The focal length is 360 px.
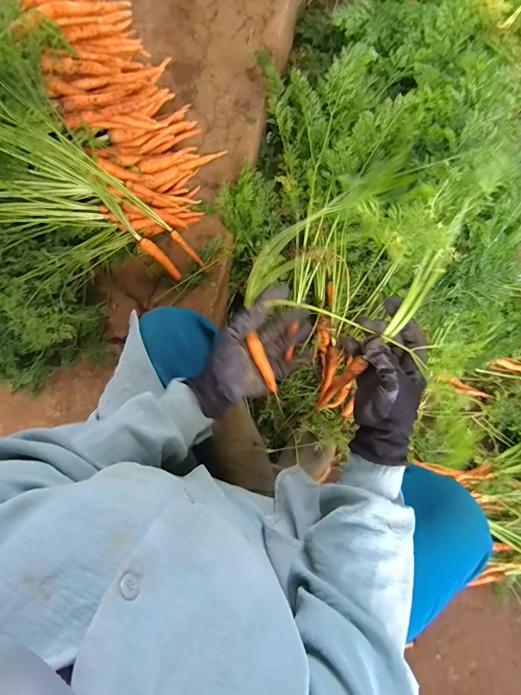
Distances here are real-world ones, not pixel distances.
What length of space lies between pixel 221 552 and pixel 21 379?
49.6 cm

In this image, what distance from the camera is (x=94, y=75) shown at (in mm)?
550

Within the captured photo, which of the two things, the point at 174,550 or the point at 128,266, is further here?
the point at 128,266

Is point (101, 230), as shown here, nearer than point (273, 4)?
Yes

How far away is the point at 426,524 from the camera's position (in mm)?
446

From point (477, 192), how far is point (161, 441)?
1.572 feet

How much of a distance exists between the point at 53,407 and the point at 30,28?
55.6 cm

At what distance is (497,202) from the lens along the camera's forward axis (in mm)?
537

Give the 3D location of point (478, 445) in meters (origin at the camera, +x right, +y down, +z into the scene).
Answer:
(0.421, 0.189, 0.704)

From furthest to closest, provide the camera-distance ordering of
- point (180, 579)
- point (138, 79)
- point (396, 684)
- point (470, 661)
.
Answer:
point (470, 661)
point (138, 79)
point (396, 684)
point (180, 579)

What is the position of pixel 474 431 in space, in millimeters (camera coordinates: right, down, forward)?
(428, 168, 727)

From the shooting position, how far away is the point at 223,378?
43.6cm

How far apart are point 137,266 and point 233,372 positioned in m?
0.358

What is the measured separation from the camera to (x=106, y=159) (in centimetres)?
62.2

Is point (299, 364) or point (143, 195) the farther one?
point (299, 364)

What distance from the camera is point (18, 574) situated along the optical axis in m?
0.191

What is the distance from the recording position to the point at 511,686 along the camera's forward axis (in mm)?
635

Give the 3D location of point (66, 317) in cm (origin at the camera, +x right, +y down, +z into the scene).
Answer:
(-30.9, -4.7, 58.1)

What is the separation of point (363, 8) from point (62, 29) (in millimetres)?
565

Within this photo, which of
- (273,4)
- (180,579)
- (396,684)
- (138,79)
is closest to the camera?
(180,579)

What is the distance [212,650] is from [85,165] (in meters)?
0.645

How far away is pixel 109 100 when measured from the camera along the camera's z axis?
1.790 ft

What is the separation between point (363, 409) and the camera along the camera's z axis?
0.419 meters
